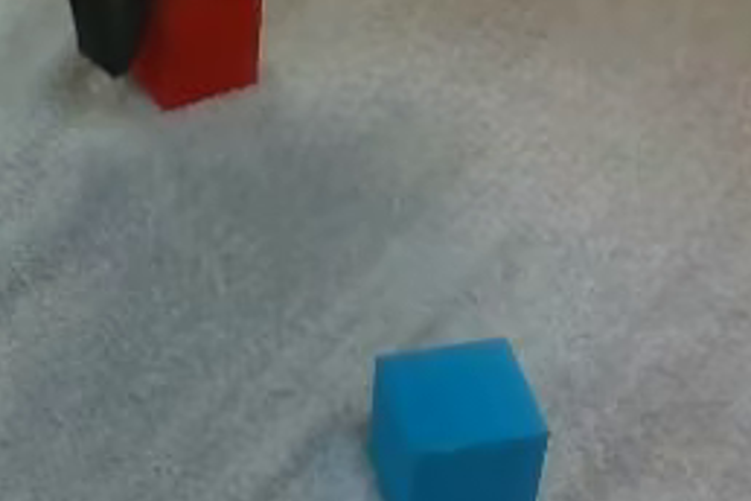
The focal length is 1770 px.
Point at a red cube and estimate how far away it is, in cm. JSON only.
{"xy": [196, 33], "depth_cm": 62.0}
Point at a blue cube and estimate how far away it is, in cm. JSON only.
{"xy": [458, 438], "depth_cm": 48.8}
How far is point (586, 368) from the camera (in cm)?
55.7
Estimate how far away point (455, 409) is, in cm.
49.5
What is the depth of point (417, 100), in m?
0.64
